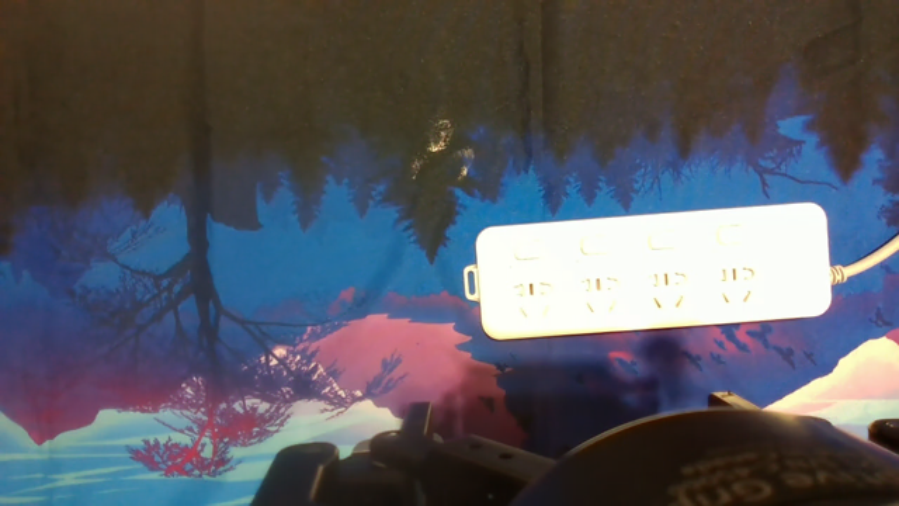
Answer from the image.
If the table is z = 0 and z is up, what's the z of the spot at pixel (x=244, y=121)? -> 0.0 centimetres.
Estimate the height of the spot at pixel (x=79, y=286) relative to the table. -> 0.0 centimetres.
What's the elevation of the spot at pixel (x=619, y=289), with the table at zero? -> 2.6 centimetres.
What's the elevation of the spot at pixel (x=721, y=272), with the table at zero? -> 2.7 centimetres.
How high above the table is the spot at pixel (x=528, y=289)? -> 2.5 centimetres.
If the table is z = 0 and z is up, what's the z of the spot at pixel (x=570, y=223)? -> 2.1 centimetres.
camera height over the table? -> 42.6 centimetres.
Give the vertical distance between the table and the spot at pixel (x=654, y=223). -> 2.4 centimetres.
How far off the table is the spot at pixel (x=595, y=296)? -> 2.6 centimetres.
